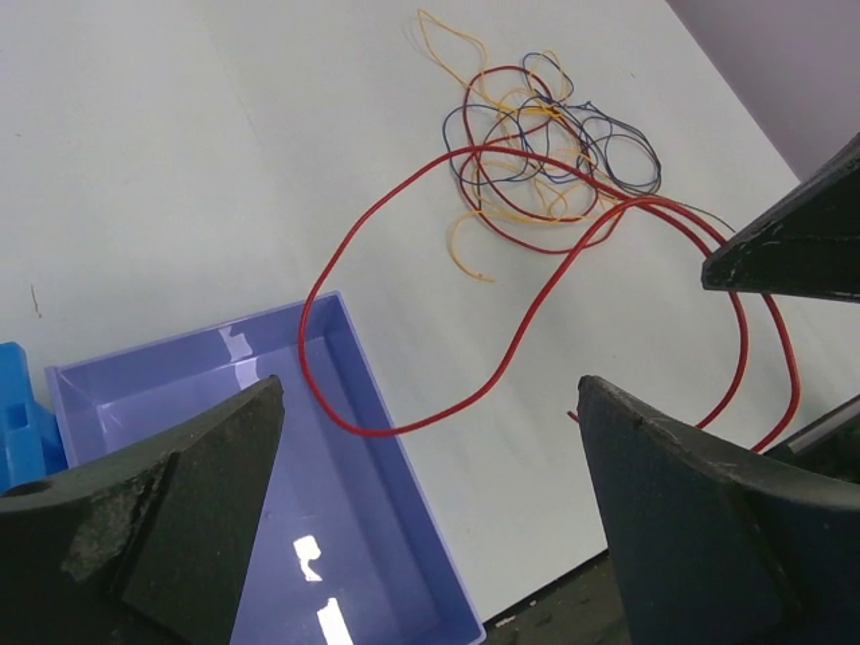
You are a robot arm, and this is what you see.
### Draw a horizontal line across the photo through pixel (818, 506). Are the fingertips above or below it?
above

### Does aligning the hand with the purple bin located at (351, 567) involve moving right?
no

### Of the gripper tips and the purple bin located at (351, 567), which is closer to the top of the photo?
the gripper tips

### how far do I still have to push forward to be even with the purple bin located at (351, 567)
about 1.5cm

